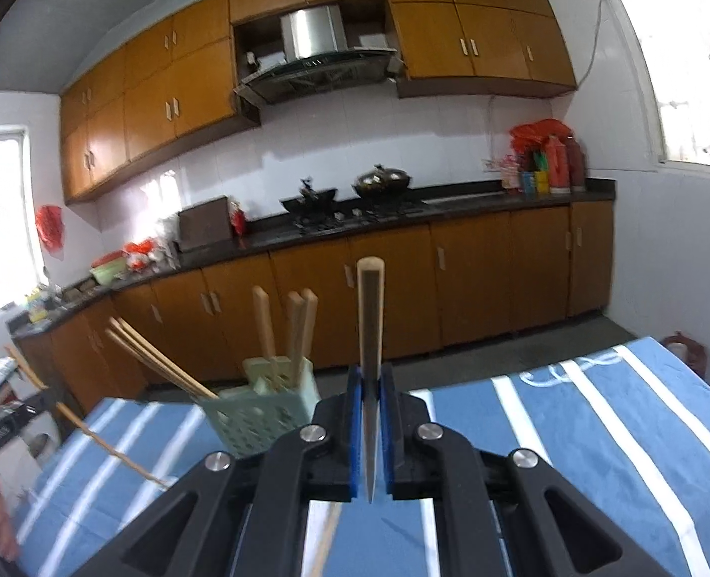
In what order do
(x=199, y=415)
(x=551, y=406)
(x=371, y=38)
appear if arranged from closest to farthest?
(x=551, y=406)
(x=199, y=415)
(x=371, y=38)

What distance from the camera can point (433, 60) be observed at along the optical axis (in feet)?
4.201

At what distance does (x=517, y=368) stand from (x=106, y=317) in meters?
2.349

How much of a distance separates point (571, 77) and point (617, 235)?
1045mm

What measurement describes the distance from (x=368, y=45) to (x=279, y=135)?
2.806ft

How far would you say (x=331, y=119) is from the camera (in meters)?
1.732

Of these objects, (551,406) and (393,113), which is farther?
(393,113)

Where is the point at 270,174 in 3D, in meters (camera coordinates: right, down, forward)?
(-0.546, -0.734, 1.841)

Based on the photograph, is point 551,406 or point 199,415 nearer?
point 551,406

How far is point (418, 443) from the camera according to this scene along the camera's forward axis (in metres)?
0.074

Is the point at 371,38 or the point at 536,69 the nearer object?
the point at 536,69

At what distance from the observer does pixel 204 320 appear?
153.2cm

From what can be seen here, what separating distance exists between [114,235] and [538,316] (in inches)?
123.79

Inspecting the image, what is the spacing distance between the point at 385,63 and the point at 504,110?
2.979 feet

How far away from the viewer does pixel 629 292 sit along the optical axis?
1.277m

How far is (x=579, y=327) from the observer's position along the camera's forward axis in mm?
1500

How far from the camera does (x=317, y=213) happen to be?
1611 mm

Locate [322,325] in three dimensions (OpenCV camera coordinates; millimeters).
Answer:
(-162, 187, 1535)

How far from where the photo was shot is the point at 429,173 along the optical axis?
1827 millimetres

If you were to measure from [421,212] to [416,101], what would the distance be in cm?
86.6

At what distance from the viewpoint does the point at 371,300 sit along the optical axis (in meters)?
0.091

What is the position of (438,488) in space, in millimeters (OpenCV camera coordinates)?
(20, 49, 62)

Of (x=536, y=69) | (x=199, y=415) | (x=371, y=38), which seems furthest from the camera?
(x=371, y=38)
